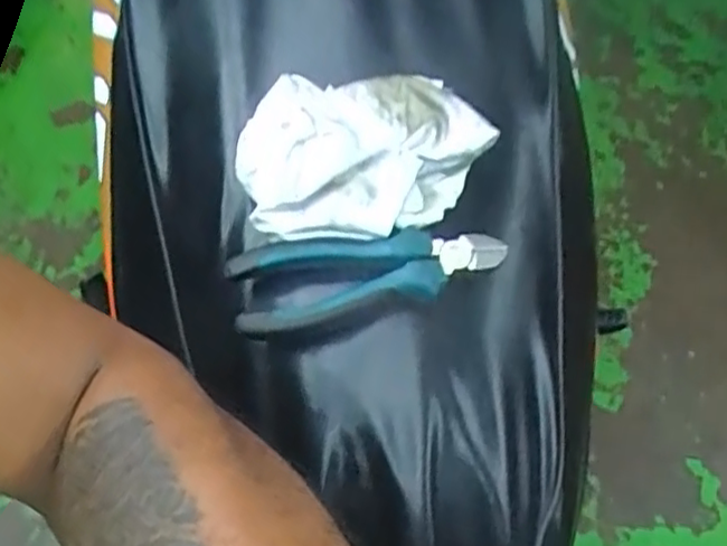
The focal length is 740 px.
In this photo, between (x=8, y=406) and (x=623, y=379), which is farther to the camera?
(x=623, y=379)

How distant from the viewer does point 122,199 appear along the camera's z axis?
1.637 ft

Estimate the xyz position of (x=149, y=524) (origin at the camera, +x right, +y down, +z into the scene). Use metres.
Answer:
(-0.071, 0.083, 0.244)

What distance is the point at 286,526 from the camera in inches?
9.49

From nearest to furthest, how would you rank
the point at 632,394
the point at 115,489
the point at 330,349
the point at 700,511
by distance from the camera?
the point at 115,489 → the point at 330,349 → the point at 700,511 → the point at 632,394

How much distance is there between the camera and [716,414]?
1.390 meters

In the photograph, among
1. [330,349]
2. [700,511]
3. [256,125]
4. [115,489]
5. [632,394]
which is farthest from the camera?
[632,394]

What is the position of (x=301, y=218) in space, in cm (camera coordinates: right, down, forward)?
(-3.4, -3.0, 40.1)

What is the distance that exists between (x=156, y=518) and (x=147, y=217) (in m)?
0.269

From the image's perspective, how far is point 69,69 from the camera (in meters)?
1.608

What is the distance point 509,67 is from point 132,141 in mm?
260

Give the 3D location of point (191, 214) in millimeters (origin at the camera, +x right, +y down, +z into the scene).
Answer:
(-108, -37, 463)

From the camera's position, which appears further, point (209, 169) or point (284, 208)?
point (209, 169)

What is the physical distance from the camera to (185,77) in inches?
18.75

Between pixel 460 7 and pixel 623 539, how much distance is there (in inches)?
42.18

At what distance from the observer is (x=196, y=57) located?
48.4 cm

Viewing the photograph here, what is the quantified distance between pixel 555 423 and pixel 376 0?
312 millimetres

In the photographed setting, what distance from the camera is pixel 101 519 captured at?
25.5cm

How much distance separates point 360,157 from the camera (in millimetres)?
412

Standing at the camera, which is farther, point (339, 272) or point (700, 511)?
point (700, 511)

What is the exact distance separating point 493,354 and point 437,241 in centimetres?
6.9

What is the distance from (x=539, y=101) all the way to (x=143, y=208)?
0.897 ft

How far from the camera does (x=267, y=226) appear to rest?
40.5 cm
